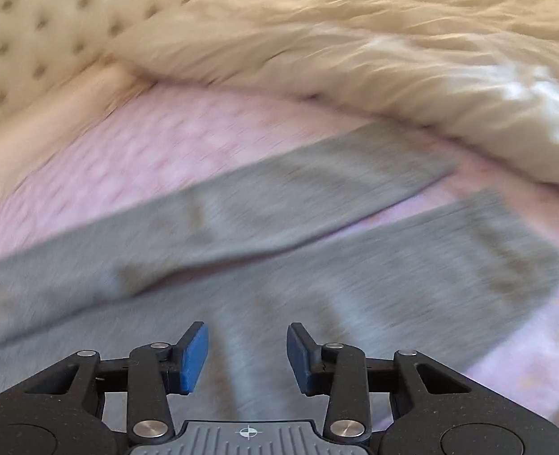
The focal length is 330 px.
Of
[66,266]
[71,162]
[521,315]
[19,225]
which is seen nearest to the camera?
[521,315]

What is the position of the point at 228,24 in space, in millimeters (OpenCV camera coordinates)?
(-110, -482, 684)

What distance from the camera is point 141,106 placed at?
2.210ft

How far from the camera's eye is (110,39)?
35.01 inches

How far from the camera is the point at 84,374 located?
0.223 feet

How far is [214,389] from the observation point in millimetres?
212

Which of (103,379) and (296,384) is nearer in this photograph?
(103,379)

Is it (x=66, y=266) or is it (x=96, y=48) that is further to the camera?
(x=96, y=48)

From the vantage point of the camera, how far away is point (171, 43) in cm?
66.0

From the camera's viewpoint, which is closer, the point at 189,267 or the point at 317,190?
the point at 189,267

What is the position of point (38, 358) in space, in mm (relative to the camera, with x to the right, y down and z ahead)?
(-235, 125, 248)

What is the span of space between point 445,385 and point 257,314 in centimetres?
18.6

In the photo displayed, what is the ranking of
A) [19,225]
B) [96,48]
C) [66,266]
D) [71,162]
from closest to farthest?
[66,266], [19,225], [71,162], [96,48]

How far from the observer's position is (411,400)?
65 mm

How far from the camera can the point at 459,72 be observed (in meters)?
0.351

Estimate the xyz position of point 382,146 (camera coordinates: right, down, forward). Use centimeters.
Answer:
(12.3, -9.7, 38.1)

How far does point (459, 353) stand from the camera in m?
0.191

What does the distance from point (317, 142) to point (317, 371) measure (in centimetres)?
35.3

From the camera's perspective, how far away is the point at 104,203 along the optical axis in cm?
41.3

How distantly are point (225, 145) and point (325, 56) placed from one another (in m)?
0.215

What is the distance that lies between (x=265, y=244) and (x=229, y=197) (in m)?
0.087

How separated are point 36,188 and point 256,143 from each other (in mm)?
451

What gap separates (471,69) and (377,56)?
0.444ft
